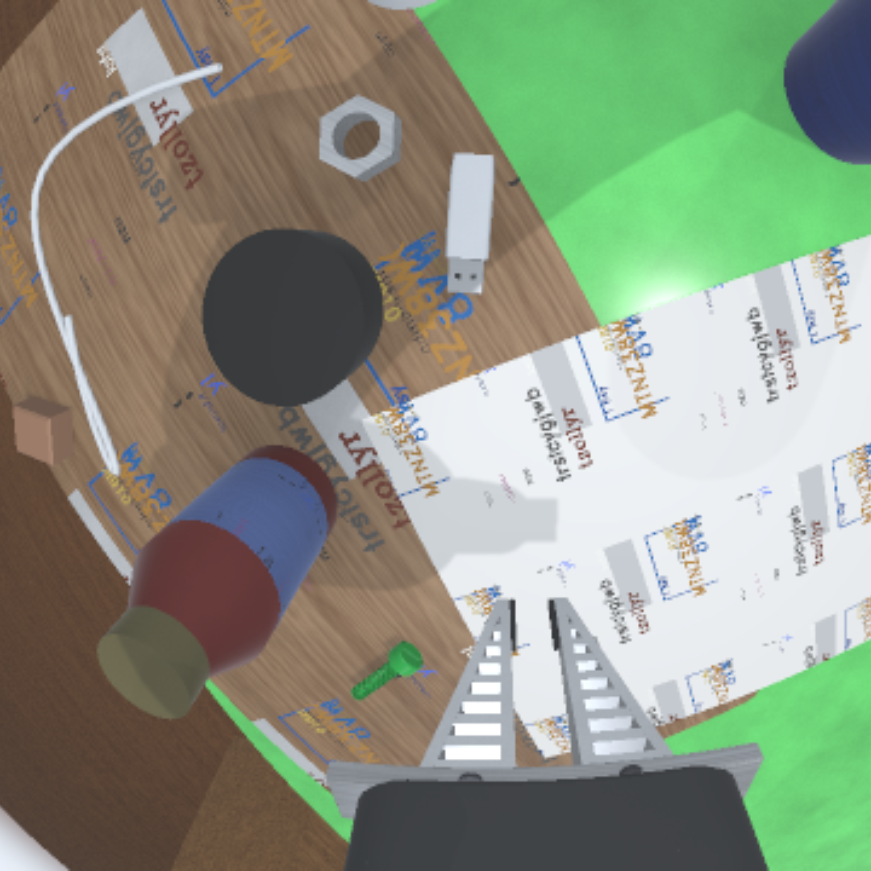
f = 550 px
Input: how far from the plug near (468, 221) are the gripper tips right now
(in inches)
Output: 5.1 inches, roughly.
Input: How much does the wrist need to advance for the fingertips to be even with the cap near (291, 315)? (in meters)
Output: Looks like 0.023 meters.
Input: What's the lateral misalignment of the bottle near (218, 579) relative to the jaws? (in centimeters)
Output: Maybe 8.8 centimeters left.
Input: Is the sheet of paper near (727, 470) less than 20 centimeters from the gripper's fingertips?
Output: yes
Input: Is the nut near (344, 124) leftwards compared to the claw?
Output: yes
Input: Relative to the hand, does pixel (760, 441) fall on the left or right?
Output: Pretty sure it's right.
